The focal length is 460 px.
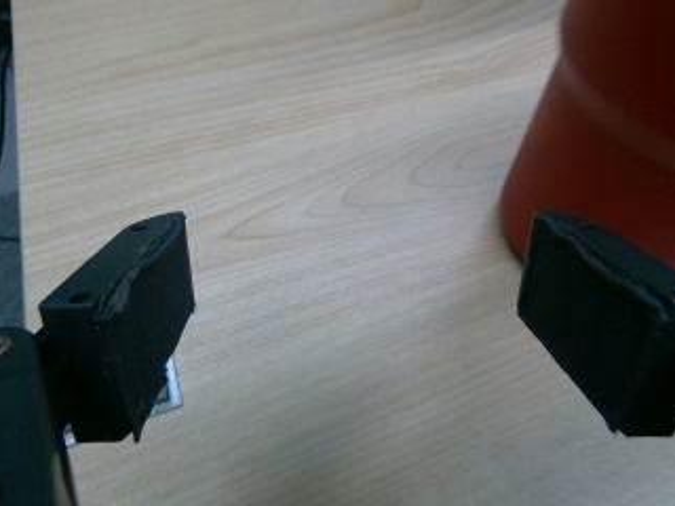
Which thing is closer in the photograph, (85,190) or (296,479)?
(296,479)

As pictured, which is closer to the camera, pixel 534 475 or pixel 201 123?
pixel 534 475

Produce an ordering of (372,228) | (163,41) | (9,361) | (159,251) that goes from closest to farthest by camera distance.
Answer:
(9,361) < (159,251) < (372,228) < (163,41)

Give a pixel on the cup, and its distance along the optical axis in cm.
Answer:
(659, 135), 10.1 cm

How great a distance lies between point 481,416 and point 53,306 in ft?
0.386

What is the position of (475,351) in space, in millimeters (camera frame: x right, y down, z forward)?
(44, 32, 148)

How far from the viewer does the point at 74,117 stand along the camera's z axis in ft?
0.664

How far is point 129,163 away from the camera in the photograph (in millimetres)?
188

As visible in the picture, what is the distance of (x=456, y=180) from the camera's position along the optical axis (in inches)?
7.49

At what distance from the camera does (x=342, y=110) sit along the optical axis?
212 millimetres

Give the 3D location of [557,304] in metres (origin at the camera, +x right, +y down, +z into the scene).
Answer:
(0.044, 0.010, 0.091)

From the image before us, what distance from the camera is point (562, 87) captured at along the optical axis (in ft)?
0.407

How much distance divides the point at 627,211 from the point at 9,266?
3.552 ft

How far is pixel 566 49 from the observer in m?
0.118

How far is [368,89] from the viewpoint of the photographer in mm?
221

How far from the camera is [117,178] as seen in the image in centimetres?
18.3

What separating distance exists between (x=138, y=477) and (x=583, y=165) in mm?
147

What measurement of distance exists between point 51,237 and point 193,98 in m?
0.090
